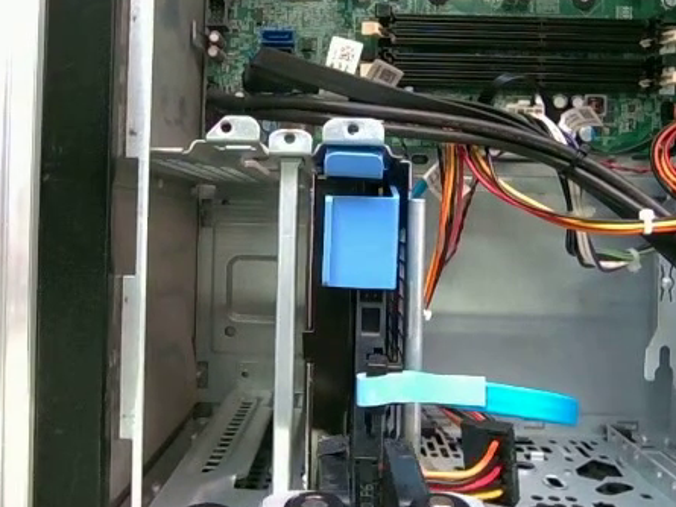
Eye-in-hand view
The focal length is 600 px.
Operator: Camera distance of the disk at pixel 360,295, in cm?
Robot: Approximately 17.7 centimetres.
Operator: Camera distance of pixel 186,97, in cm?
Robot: I'd say 28.4 centimetres.
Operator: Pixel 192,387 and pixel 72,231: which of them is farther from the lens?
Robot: Looks like pixel 192,387.
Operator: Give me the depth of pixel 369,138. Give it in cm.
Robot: 16.7 centimetres or so.
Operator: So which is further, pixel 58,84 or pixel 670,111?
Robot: Pixel 670,111 lies farther out.
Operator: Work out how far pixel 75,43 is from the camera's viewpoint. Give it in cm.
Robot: Maybe 15.3 centimetres.
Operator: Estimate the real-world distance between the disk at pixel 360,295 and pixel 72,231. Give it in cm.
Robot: Close to 8.1 centimetres.
